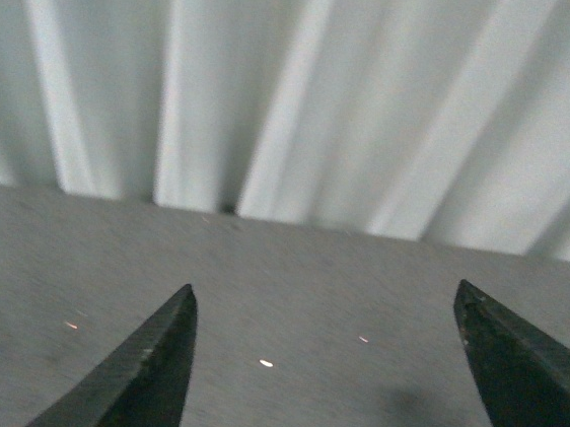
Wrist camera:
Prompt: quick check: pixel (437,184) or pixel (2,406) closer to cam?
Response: pixel (2,406)

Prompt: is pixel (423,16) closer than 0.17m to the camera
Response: no

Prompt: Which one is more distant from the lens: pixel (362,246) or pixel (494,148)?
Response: pixel (362,246)

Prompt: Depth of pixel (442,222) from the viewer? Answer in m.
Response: 0.628m

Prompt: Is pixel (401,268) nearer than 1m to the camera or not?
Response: yes

